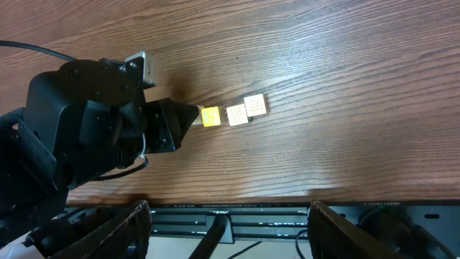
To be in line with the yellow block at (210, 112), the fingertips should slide 3.1 cm left.
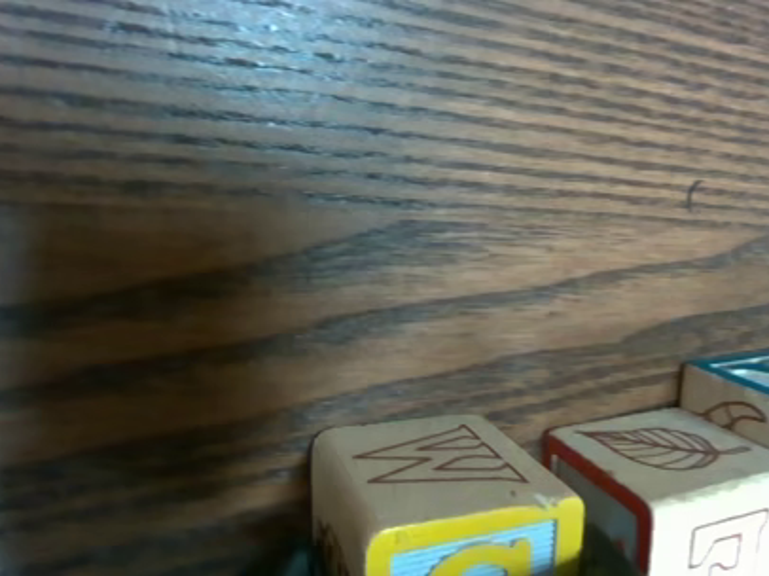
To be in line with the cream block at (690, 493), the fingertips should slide 3.9 cm right.
